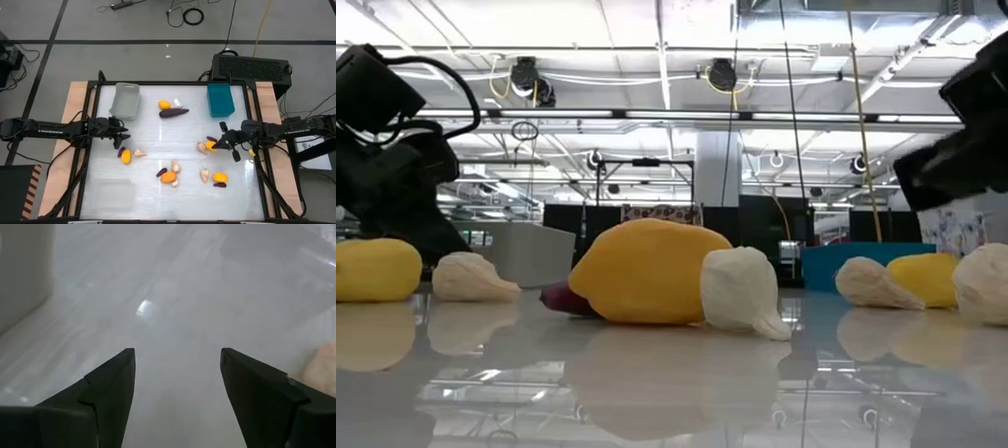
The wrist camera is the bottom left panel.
tool tip to the garlic bulb at pixel (333, 373), distance please
Use centimetres. No need to be exact. 11 centimeters
